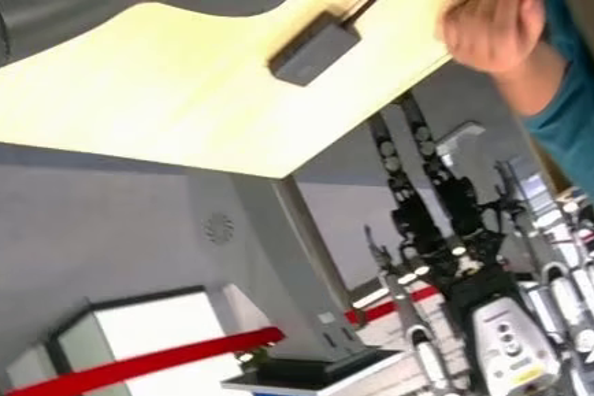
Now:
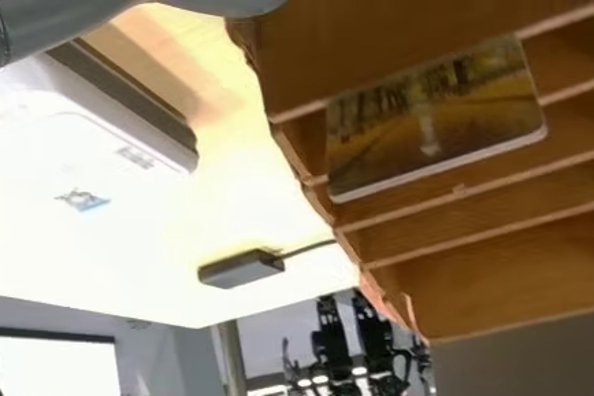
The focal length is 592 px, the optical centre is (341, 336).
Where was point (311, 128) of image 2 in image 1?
out of view
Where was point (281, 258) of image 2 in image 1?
[351, 20]
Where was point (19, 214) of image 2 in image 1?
out of view
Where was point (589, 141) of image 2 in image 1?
out of view
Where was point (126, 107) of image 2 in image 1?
out of view
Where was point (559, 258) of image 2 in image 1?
out of view
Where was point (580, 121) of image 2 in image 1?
out of view
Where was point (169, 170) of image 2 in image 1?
out of view
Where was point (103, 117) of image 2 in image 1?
out of view
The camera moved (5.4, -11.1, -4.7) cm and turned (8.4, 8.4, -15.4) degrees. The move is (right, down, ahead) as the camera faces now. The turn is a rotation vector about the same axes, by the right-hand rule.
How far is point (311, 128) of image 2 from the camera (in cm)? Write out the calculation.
Same point in image 1: out of view, so can't triangulate
Depth ≈ 18.7 cm
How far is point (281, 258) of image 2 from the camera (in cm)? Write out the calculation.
Same point in image 1: (351, 20)
Lens distortion: small
With the camera's turn undone = (351, 20) rotated by (-8.4, -8.4, 15.4) degrees = (334, 125)
Shift in y = 125 − 258 = -133 px
Pixels from centre = 125 − 336 = -211 px
Depth = (focal length × move down − pixels from centre × move ahead) ÷ shift = (592 × (-11.1) − (-211) × (-4.7)) ÷ (-133) = (-6571.2 − 991.7) ÷ (-133) = -7562.9 ÷ (-133) = 56.9 cm
